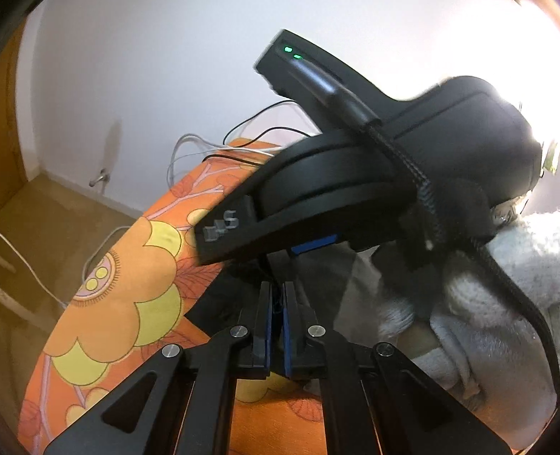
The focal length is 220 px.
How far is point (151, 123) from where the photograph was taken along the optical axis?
435 millimetres

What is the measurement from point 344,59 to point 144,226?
0.401 metres

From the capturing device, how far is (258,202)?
7.3 cm

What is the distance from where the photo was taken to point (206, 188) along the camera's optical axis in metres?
0.259

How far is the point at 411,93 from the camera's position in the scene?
299 mm

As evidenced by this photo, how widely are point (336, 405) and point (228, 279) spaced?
13.5cm

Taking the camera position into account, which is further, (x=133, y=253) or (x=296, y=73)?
(x=133, y=253)

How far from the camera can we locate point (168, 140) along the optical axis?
0.459 metres

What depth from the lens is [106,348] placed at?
97mm

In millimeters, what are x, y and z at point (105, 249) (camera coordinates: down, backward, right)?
(66, -541, -554)

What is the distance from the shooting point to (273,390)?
4.39 inches

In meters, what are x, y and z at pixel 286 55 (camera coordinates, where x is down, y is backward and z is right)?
(-0.076, -0.076, 0.003)

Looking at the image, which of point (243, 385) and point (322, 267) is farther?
point (322, 267)

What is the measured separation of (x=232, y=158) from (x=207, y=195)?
0.341 ft

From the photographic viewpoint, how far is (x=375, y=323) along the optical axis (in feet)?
0.497

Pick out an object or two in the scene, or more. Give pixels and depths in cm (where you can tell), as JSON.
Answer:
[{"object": "pants", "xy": [224, 305], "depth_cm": 15.0}, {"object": "fuzzy white sleeve", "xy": [535, 256]}]

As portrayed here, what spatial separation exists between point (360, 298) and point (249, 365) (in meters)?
0.132
